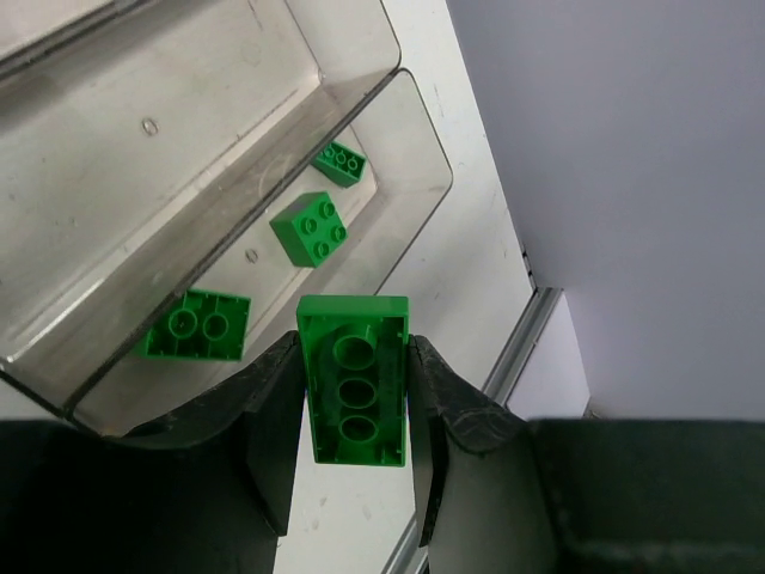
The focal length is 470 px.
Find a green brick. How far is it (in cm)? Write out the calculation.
Pixel: (206, 325)
Edge pixels: (191, 358), (196, 290)
Size in the image = √((196 − 191)² + (358 − 290)²) = 68 px
Physical size ≈ 3.1 cm
Distance = focal length × physical size ÷ size in the image = 470 × 3.1 ÷ 68 = 21.4 cm
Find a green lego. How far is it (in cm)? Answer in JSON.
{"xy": [354, 337], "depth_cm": 13.1}
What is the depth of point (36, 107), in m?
0.18
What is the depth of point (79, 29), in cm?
13.6
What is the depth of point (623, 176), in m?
0.46
